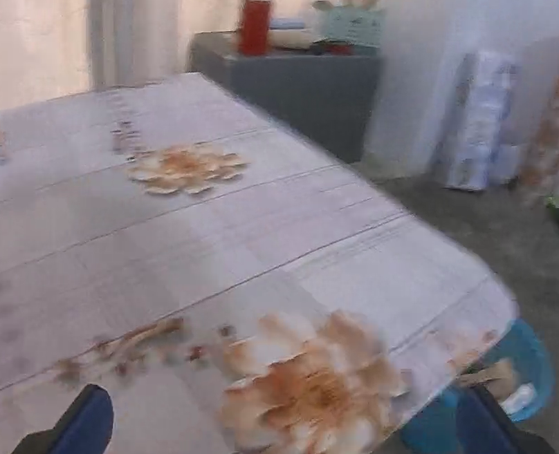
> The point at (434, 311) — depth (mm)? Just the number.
280
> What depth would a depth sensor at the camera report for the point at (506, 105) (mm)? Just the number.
1282
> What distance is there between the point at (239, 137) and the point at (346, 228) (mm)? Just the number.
180
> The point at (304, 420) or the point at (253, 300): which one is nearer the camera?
point at (304, 420)
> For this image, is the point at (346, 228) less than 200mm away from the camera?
no
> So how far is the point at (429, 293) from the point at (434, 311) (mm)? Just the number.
18
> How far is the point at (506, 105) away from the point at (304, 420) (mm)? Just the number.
1427
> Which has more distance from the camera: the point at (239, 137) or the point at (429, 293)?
point at (239, 137)
